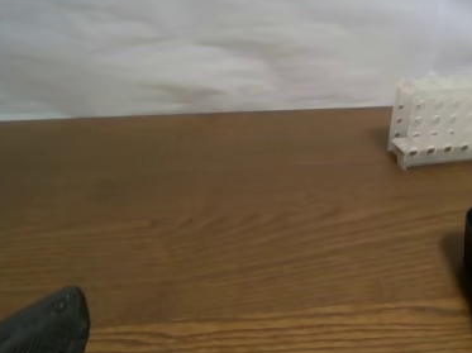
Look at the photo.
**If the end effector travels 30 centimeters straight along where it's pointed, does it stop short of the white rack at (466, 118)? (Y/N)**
Y.

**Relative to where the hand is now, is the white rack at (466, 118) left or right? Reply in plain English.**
To line up with the white rack at (466, 118), the gripper must shift right.

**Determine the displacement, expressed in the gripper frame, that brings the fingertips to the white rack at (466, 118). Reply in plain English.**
The TCP reaches the white rack at (466, 118) after a tool-frame translation of 18.4 centimeters to the right, 9.1 centimeters down and 38.4 centimeters forward.

